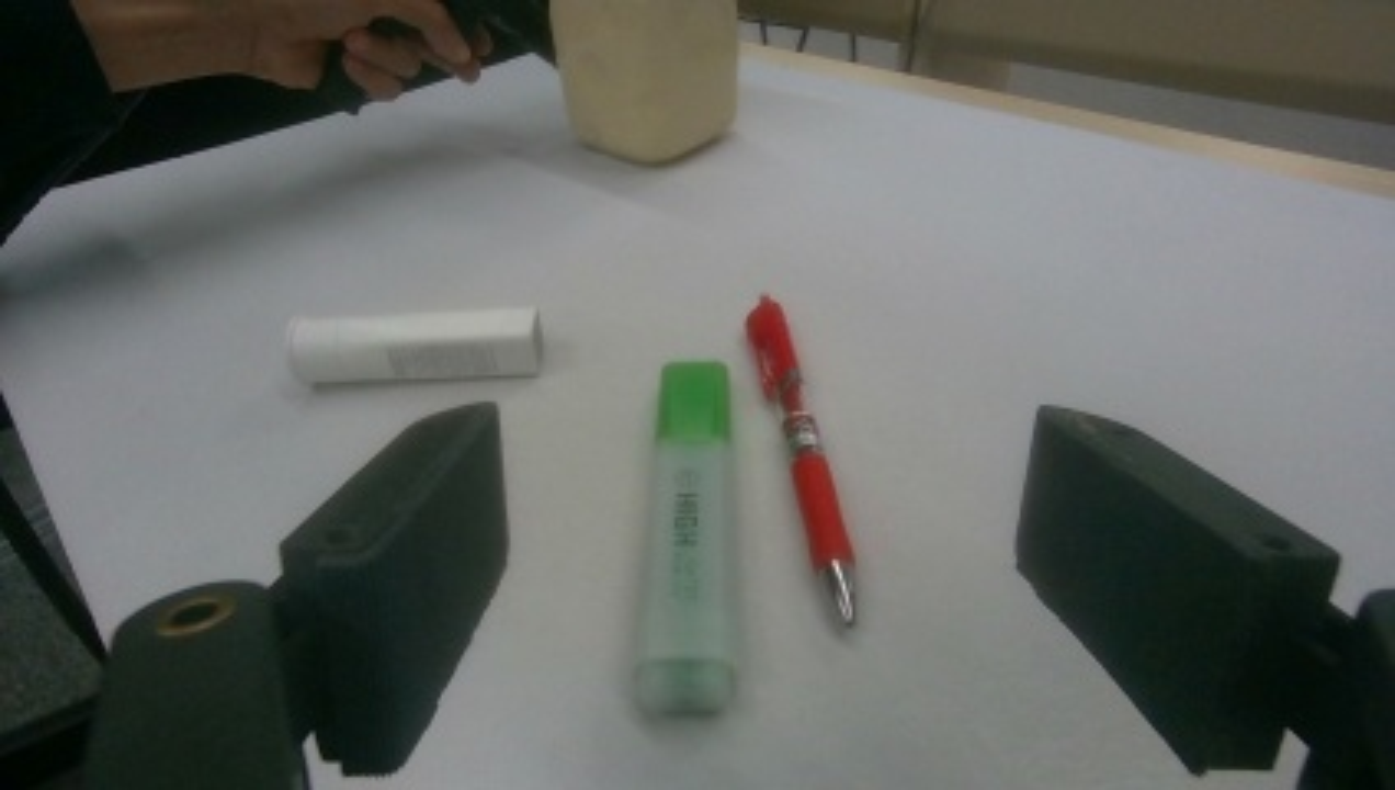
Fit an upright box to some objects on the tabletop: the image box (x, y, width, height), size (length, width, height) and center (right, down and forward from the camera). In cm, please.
green highlighter: [635, 362, 102, 352], [11.6, 2.3, 1.6], [-0.1, 3.3, 20.5] cm

